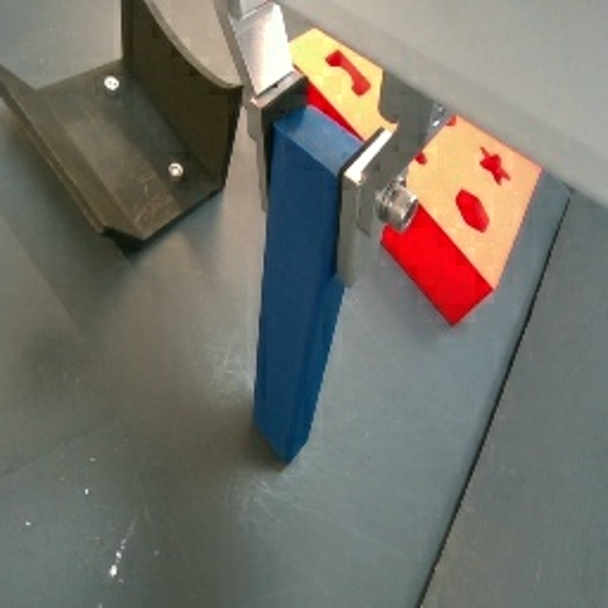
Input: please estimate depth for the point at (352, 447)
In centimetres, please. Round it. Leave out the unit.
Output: 25
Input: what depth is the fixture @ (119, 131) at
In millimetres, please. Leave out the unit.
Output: 272
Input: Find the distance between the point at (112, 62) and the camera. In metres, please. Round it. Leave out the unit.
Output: 0.29
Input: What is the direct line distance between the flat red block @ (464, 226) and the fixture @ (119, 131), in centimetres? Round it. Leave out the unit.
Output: 27
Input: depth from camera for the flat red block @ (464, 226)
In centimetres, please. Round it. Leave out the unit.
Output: 30
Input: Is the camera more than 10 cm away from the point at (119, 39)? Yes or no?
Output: Yes.
